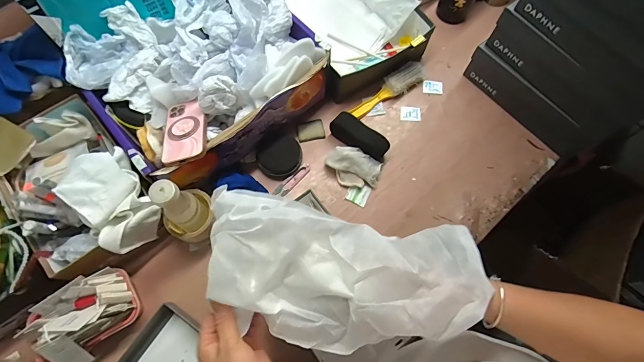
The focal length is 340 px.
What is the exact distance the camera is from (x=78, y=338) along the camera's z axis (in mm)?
528

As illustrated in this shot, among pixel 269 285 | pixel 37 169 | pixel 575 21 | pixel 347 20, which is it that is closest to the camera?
pixel 269 285

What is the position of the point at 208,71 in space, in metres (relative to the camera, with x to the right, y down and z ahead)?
(-0.202, -0.196, 0.604)

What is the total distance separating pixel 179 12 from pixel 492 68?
2.061ft

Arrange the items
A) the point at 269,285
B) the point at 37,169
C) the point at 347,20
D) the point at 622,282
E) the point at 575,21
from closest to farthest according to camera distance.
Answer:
the point at 269,285
the point at 575,21
the point at 37,169
the point at 347,20
the point at 622,282

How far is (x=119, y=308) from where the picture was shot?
0.54 meters

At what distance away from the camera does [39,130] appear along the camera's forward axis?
622mm

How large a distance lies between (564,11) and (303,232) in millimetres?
561

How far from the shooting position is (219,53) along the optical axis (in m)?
0.63

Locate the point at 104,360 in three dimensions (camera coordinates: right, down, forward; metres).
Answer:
(-0.384, 0.316, 0.597)

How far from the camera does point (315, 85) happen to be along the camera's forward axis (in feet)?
2.27

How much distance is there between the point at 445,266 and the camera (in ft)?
1.22

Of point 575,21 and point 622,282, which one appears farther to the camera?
point 622,282

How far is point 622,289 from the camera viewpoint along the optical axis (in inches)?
39.73

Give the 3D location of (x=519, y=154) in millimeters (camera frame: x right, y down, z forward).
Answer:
(421, -57, 729)

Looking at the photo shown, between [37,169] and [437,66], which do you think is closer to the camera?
[37,169]

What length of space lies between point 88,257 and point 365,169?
0.52m

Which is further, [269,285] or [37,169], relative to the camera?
[37,169]

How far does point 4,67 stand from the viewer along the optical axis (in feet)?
1.94

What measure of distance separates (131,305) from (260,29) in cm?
52.4

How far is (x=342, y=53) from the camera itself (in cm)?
80.7

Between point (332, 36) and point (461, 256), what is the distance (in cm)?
60.9

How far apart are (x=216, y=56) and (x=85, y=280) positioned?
0.43 meters
